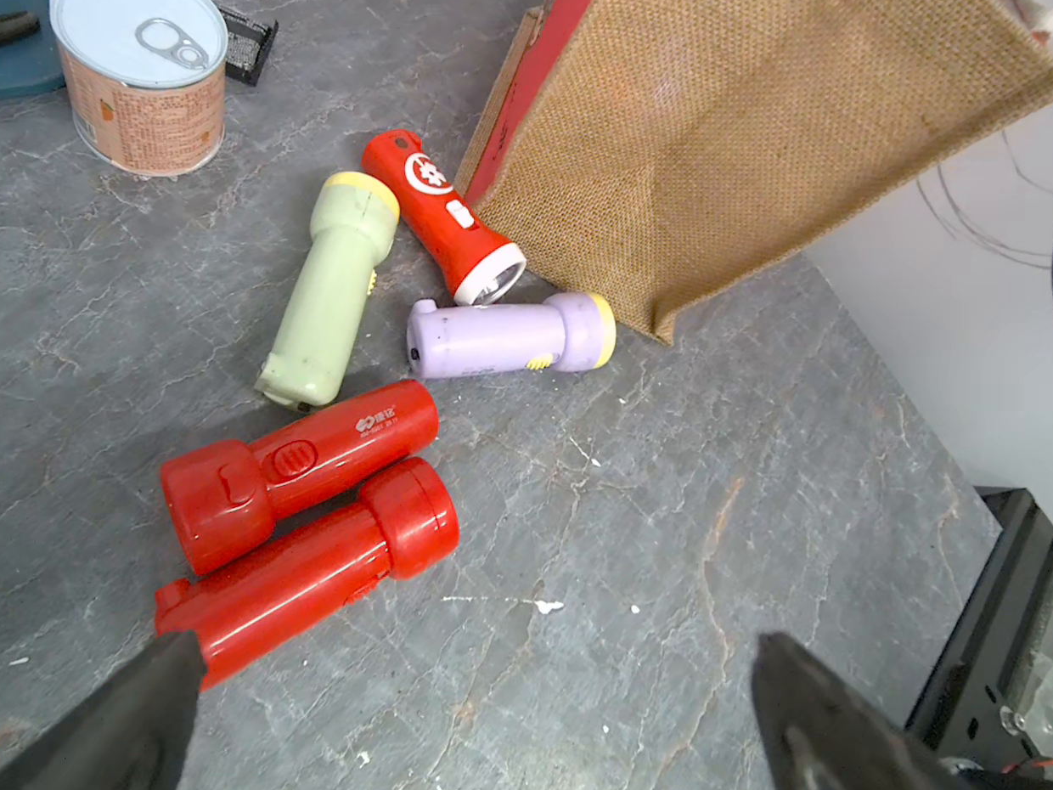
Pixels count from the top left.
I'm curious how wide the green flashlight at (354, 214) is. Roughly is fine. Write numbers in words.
Three centimetres
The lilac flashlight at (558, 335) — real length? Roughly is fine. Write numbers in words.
Twelve centimetres
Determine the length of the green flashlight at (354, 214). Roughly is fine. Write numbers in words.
Twelve centimetres
